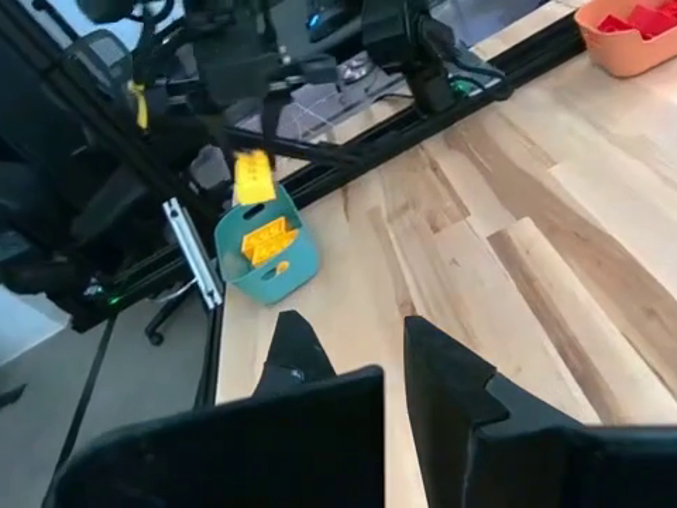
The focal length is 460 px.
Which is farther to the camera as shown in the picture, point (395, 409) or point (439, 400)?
point (395, 409)

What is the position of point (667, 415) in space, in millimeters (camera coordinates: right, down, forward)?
(198, 97, 261)

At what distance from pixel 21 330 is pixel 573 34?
3.179 m

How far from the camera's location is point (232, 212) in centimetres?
61.1

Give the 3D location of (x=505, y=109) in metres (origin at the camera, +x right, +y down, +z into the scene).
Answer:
(0.209, -0.180, 0.561)

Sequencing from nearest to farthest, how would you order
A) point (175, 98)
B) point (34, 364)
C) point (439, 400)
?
point (439, 400) < point (175, 98) < point (34, 364)

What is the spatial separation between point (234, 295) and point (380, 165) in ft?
0.839

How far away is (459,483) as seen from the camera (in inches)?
2.71

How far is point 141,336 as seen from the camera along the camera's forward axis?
2.335 metres

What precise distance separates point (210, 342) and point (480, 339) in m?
0.322

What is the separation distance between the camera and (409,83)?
0.587 metres

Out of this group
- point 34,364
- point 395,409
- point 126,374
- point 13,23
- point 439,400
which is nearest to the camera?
point 439,400

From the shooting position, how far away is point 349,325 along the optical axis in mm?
449

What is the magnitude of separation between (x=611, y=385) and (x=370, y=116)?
21.80 inches

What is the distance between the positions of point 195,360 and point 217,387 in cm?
158.6

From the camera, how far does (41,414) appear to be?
2.329 m

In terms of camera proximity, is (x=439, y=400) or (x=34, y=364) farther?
(x=34, y=364)

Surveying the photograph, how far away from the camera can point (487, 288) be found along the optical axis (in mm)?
392

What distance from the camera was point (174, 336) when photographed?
2183mm

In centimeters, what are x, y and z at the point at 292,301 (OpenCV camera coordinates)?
(-5.0, 5.3, 52.0)

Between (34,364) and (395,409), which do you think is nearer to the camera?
(395,409)

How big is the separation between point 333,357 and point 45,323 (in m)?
2.942

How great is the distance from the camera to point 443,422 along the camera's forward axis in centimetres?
7.5
